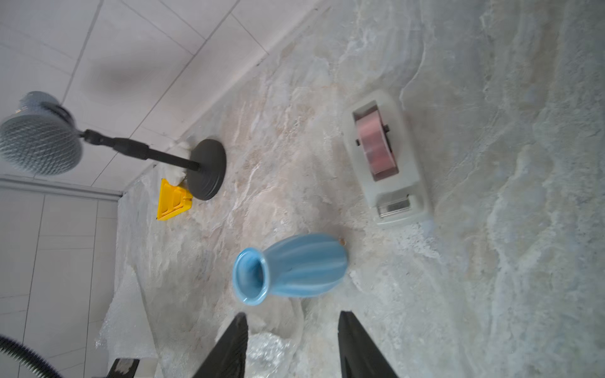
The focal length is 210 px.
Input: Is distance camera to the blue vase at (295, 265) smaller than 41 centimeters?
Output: Yes.
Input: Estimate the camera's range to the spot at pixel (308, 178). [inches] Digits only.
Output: 12
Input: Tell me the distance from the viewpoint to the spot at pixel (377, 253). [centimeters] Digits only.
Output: 23
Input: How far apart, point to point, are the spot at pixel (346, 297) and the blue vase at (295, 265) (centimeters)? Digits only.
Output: 10
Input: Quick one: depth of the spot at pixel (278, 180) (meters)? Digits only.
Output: 0.32
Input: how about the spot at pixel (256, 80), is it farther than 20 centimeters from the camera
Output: Yes.
